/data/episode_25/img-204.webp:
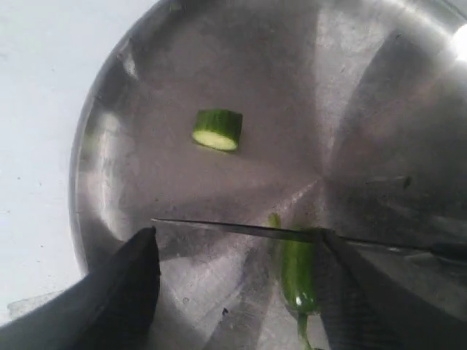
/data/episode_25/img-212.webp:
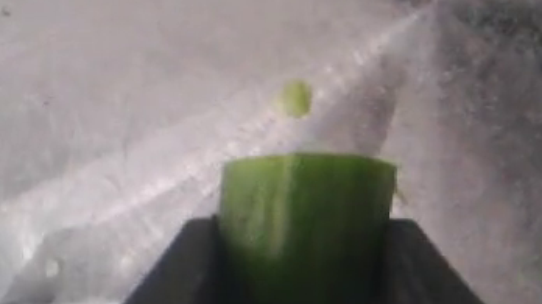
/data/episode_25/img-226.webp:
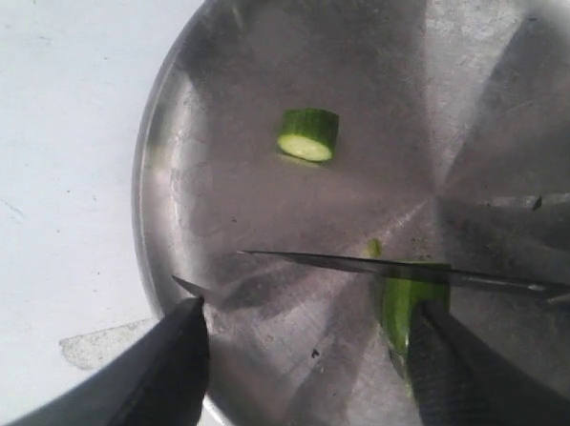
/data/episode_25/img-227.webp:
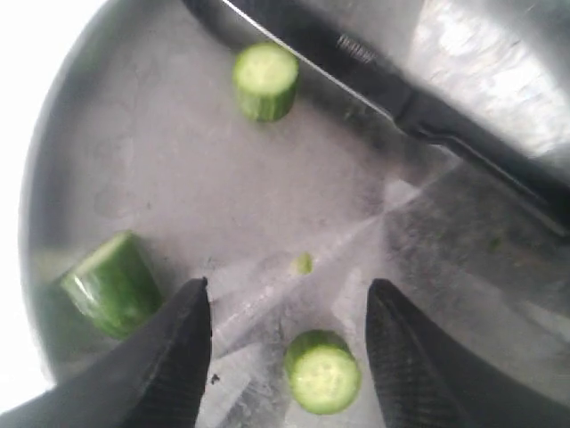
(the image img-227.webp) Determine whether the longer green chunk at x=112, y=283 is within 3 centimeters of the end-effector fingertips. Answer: Nope.
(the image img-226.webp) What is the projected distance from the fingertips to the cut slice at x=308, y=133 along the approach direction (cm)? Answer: Roughly 6.5 centimeters.
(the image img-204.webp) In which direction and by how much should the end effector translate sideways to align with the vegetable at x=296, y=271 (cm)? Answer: Estimate: 2.7 centimeters to the right.
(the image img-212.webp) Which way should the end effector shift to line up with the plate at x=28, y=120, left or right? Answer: Pretty sure it's left.
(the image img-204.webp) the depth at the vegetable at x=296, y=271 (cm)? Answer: 16.0 centimeters or so.
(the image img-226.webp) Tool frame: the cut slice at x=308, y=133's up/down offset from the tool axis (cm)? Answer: It's 3.8 centimeters up.
